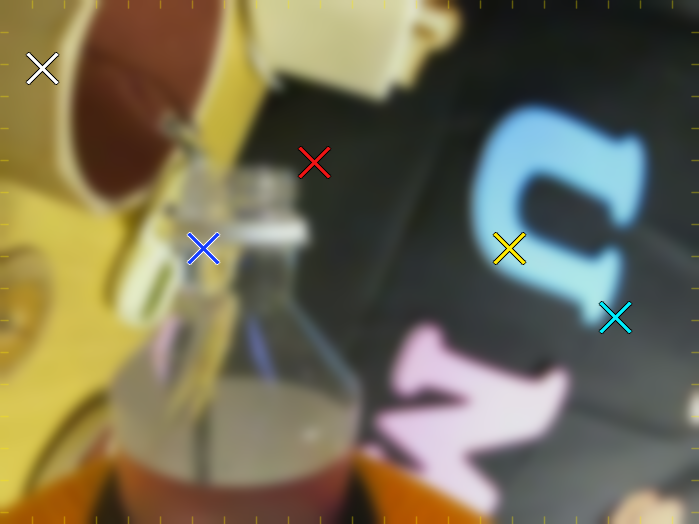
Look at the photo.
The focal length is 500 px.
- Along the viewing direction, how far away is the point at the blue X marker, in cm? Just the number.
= 9.7
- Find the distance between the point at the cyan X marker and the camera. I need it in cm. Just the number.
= 73.6
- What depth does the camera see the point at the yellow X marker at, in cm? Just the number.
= 70.9
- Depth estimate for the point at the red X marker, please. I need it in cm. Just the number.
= 67.6
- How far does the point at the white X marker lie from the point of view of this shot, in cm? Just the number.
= 6.2
